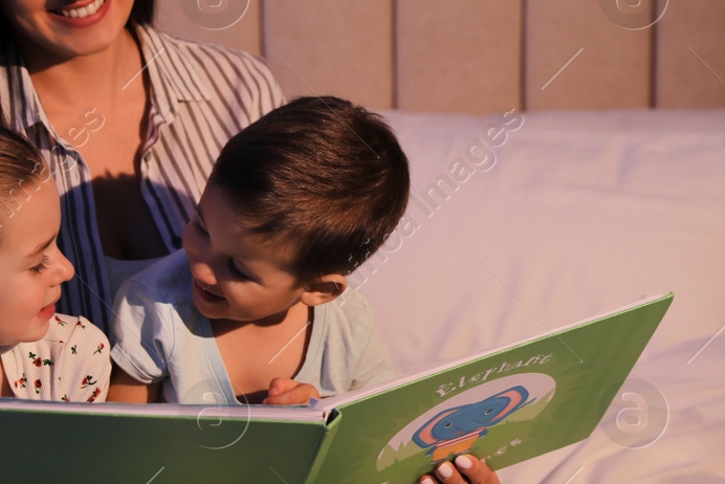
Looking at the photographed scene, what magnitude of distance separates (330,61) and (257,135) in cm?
89

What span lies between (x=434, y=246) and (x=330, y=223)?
1.88 ft

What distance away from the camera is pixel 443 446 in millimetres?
1244

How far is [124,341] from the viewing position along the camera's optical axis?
1323 mm

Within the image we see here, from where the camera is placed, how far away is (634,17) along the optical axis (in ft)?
6.93

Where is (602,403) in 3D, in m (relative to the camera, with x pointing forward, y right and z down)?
(1.34, 0.25, 0.17)

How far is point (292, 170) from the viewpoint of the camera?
48.0 inches

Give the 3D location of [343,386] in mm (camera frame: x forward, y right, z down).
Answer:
(1413, -20, 156)

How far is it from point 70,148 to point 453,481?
601 millimetres

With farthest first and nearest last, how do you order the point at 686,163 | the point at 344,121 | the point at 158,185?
the point at 686,163 > the point at 158,185 > the point at 344,121

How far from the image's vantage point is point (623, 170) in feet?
6.11

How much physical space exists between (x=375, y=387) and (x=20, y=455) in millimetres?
285

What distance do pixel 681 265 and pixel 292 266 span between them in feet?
2.48

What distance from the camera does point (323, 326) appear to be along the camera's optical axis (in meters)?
1.40

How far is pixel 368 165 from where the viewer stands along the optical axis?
4.17 ft

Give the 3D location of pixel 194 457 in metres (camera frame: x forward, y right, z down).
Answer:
(1.05, -0.13, 0.17)

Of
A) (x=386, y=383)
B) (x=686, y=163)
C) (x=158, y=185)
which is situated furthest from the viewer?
(x=686, y=163)

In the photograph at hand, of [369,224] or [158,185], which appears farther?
[158,185]

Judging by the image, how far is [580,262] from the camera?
1781 mm

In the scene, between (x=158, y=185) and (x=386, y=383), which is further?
(x=158, y=185)

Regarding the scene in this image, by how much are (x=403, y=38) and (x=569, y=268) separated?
547 millimetres

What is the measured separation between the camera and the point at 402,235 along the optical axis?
70.7 inches

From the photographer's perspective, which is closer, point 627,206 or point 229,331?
point 229,331
